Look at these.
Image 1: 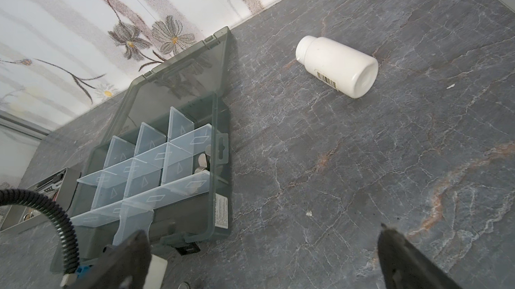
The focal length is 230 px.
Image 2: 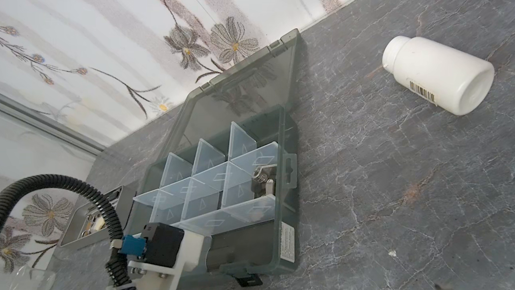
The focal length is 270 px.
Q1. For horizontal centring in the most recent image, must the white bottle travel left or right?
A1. Left.

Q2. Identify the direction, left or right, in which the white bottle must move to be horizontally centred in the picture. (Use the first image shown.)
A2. Left.

